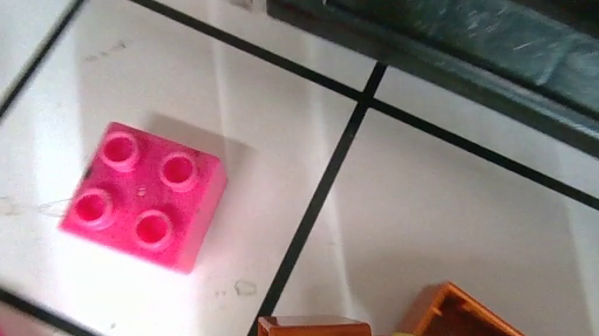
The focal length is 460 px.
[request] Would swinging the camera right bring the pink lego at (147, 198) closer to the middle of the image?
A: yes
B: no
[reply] B
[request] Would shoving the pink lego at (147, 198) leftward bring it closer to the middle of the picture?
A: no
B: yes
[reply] A
